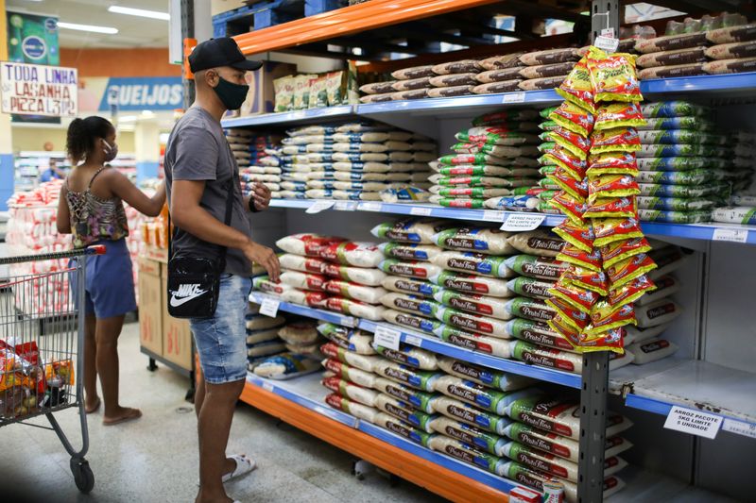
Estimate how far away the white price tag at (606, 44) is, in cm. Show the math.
Opposite edges: (594, 40), (618, 46)
Physical span ≈ 8.1 cm
Span in the image = sqrt((618 - 594)^2 + (46 - 40)^2) = 25 px
Focal length ≈ 650 px
Depth = focal length * physical span / span in the image = 650 * 8.1 / 25 = 210.6 cm
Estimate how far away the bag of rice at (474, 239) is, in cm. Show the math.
Opposite edges: (433, 237), (512, 246)
Physical span ≈ 34.9 cm
Span in the image = sqrt((512 - 433)^2 + (246 - 237)^2) = 80 px
Depth = focal length * physical span / span in the image = 650 * 34.9 / 80 = 283.6 cm
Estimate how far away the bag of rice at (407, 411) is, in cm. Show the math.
Opposite edges: (375, 400), (430, 424)
Physical span ≈ 29.6 cm
Span in the image = sqrt((430 - 375)^2 + (424 - 400)^2) = 60 px
Depth = focal length * physical span / span in the image = 650 * 29.6 / 60 = 320.7 cm
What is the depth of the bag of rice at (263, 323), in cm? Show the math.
Opposite edges: (245, 323), (285, 320)
Physical span ≈ 26.2 cm
Span in the image = sqrt((285 - 245)^2 + (323 - 320)^2) = 40 px
Depth = focal length * physical span / span in the image = 650 * 26.2 / 40 = 425.8 cm
